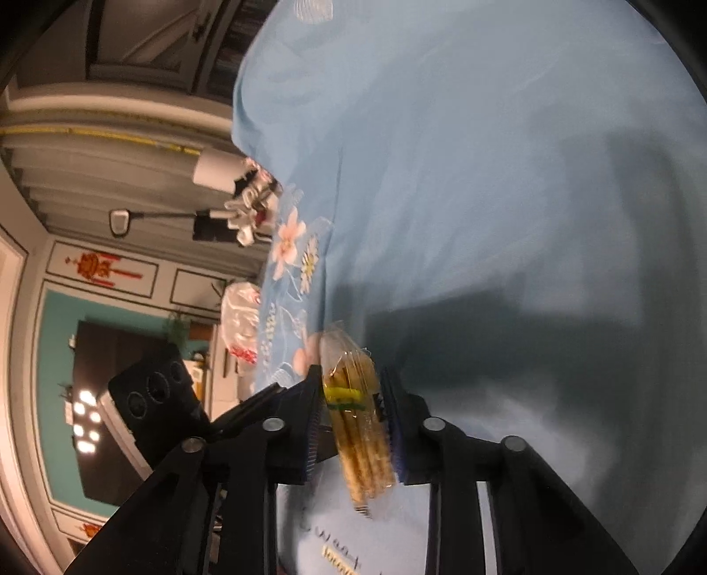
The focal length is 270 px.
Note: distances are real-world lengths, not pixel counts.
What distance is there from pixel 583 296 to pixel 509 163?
8.3 centimetres

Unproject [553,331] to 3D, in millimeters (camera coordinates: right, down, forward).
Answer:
(84, 13, 90)

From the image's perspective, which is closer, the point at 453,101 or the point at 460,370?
the point at 460,370

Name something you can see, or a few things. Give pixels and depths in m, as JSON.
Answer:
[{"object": "packet", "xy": [358, 425], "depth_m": 0.100}, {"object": "white plastic bag", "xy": [240, 318], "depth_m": 0.754}]

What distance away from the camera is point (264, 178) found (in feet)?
1.773

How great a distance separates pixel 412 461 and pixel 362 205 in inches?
8.53

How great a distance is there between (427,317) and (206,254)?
223.3 cm

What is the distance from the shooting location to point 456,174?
0.150m

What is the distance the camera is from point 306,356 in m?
0.267

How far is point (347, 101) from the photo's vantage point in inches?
11.89

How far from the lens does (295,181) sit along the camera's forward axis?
1.381ft

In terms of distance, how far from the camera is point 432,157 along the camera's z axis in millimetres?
169

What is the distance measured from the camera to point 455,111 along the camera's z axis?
0.154 m

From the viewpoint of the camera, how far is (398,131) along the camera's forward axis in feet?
0.686

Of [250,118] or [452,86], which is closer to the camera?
[452,86]

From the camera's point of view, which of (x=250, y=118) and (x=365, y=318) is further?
(x=250, y=118)

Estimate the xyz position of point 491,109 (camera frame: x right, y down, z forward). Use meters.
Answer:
(0.090, -0.124, 0.126)

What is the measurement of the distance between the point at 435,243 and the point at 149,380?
0.681 feet
